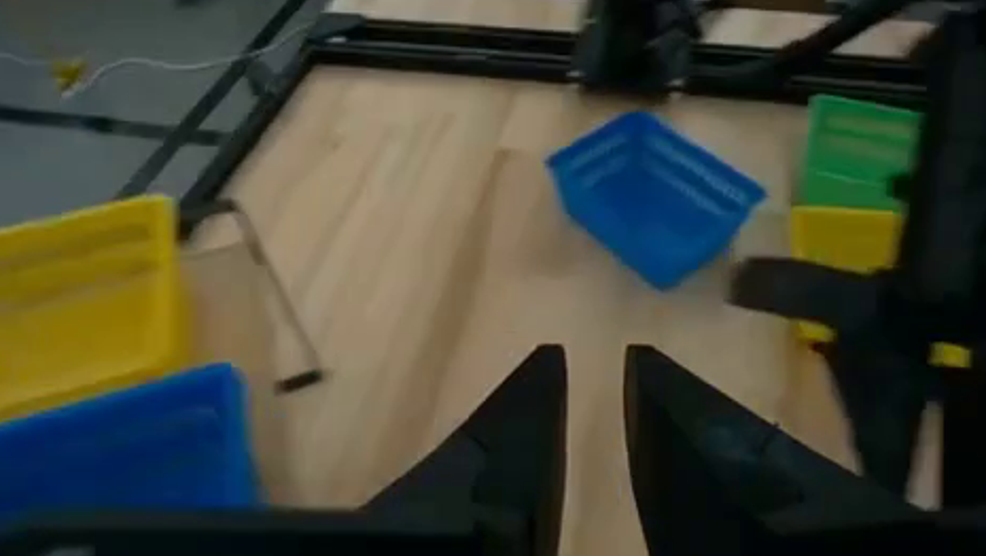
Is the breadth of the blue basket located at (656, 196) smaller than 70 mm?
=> no
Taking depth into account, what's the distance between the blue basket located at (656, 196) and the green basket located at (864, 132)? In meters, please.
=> Somewhere around 0.203 m.
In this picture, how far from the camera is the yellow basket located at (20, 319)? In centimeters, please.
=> Depth: 37.2 cm.
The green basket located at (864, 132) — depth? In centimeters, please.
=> Maybe 63.5 cm.
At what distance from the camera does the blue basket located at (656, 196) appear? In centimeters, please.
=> I'd say 63.5 cm.
